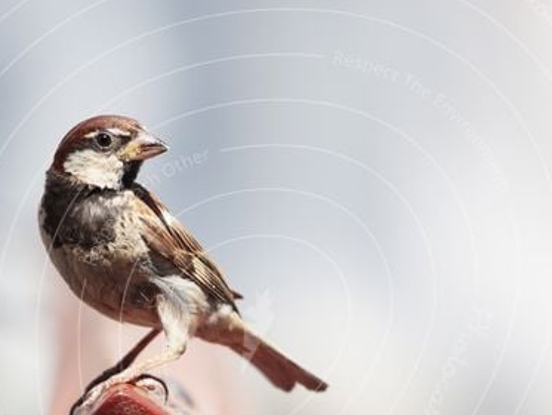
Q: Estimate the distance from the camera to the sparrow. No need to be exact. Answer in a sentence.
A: The image puts the sparrow at a depth of 0.63 meters.
